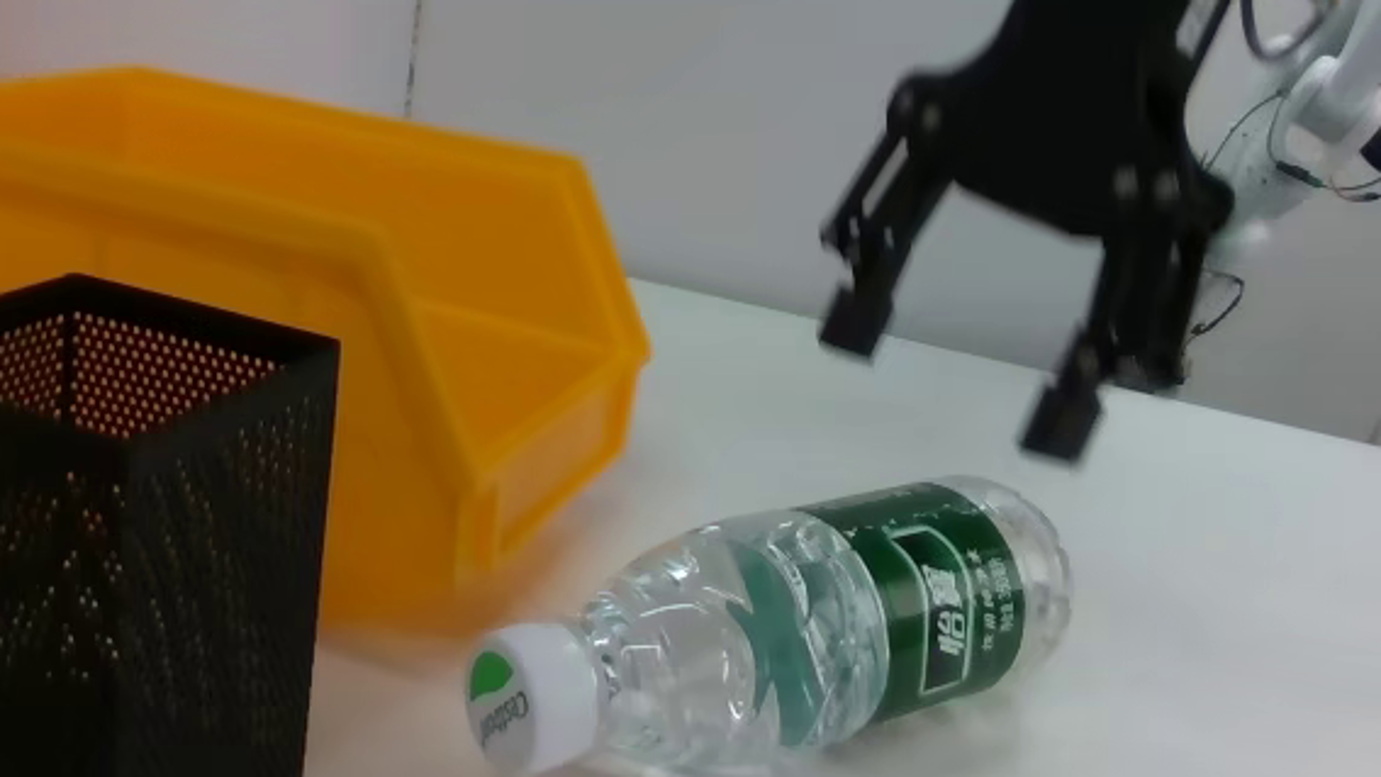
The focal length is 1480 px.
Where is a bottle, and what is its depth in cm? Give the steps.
Location: (797, 629)
Edge pixels: (723, 522), (808, 750)
Apparent size = √((808 − 723)² + (750 − 522)²) = 243 px
True size ≈ 5.8 cm
Distance from the camera = focal length × true size / apparent size = 1480 × 5.8 / 243 = 35.3 cm
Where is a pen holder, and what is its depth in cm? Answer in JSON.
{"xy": [54, 573], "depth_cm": 26.5}
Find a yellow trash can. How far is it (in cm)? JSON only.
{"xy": [386, 327], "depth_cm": 37.2}
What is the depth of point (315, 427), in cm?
31.0
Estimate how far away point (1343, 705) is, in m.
0.449
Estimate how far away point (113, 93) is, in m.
0.529
